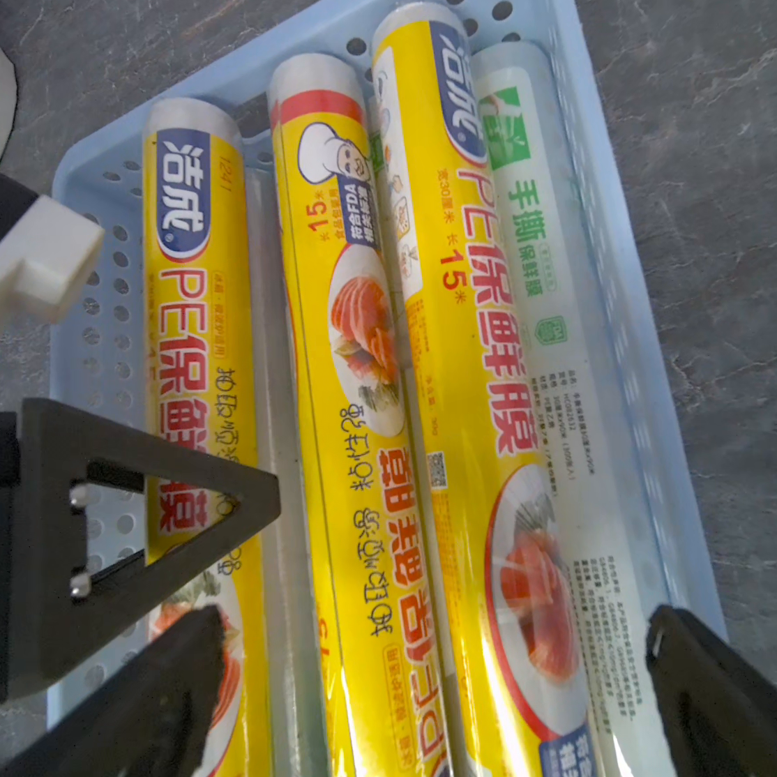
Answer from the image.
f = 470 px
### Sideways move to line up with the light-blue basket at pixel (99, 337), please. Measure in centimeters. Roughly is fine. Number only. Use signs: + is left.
17

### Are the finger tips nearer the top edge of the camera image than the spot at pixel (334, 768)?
yes

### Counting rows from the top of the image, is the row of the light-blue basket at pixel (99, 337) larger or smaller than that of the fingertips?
smaller

